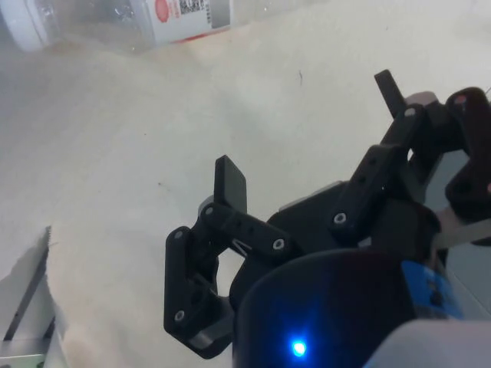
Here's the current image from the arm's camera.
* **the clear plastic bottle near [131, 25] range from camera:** 25.7 cm
